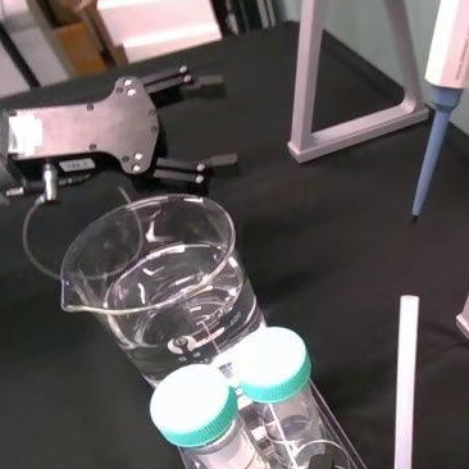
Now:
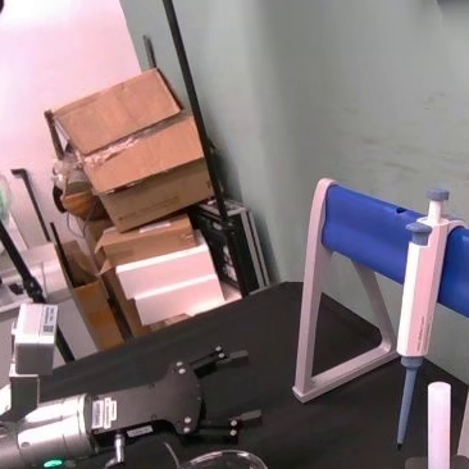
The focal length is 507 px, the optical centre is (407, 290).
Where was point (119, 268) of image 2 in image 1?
[101, 3]
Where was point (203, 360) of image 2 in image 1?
[162, 83]
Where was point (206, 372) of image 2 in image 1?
[168, 100]
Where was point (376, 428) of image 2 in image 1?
[386, 201]
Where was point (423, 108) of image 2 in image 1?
out of view
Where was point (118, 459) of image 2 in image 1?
[48, 196]
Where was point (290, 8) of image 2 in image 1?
out of view
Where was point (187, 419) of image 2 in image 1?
[138, 155]
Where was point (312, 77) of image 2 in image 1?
out of view
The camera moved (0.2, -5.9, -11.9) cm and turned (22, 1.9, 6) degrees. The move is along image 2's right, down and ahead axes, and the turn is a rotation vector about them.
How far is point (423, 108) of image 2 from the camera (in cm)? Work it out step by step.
Match in image 1: out of view, so can't triangulate
Depth by eye ≈ 92.3 cm
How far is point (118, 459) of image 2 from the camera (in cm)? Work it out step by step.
Match in image 1: (48, 196)
Lens distortion: too large to triangulate
Depth by eye ≈ 44.7 cm
